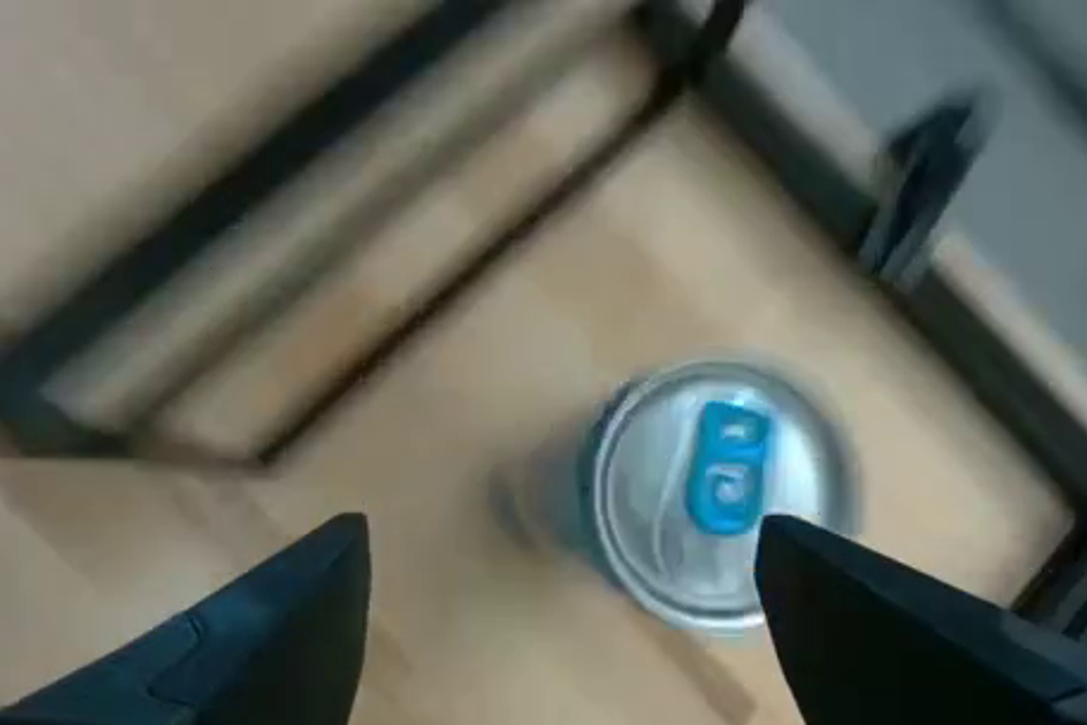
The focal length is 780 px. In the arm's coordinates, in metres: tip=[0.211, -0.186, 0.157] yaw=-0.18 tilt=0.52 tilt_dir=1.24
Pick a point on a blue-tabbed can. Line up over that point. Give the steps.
Blue-tabbed can: pixel (721, 487)
Going straight down, the gripper lands at: (502, 550)
Gap right in the image ≈ 0.030 m
Gap up in the image ≈ 0.012 m
Image right, in the arm's axes = (cos(yaw), sin(yaw)) = (cos(-0.18), sin(-0.18)) = (0.984, -0.179)
Image up, in the arm's axes = (-sin(yaw), cos(yaw)) = (0.179, 0.984)
Move = gap right * image right + gap up * image up = 0.030 * (0.984, -0.179) + 0.012 * (0.179, 0.984) = (0.032, 0.006) m
Target = tip + move = (0.211, -0.186) + (0.032, 0.006) = (0.243, -0.180) m
Distance to move = sqrt(0.032^2 + 0.006^2) = 0.033 m
Lined up before moving (within 0.02 m)? 0.033 >= 0.02, so no
